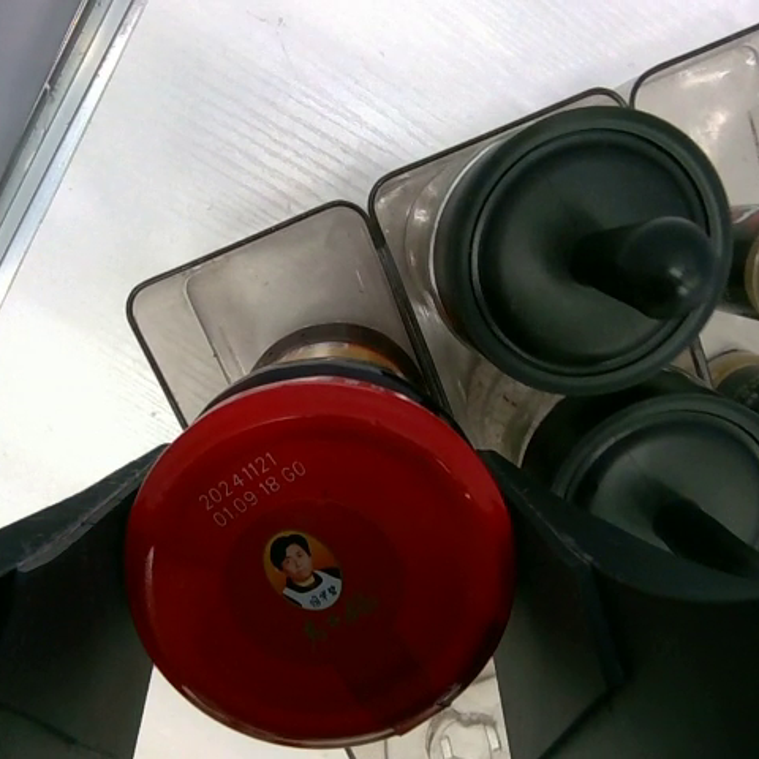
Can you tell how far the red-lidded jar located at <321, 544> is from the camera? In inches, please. About 3.9 in.
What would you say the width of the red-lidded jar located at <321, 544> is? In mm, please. About 63 mm across.
